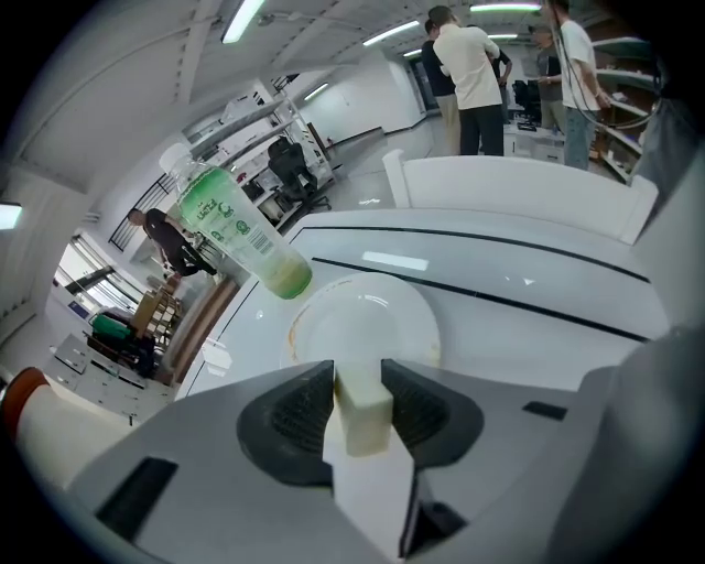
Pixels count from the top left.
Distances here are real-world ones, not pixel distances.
how far away is point column 469, row 180 from point column 344, row 199
2.61 m.
In this image, is point column 347, row 180 over 2 m away from the camera? Yes or no?
Yes.
Which is farther away in this picture, point column 236, row 161 or point column 469, row 180?
Point column 236, row 161.
distance from camera to point column 297, row 144?
1.75 m.
Point column 218, row 279 is how far from point column 297, row 144?
2.37 m.
how about point column 344, row 199, is it farther than 3 m from the camera
Yes or no?
No.
From this vantage point, how far off is point column 218, row 279?
2.30 m.
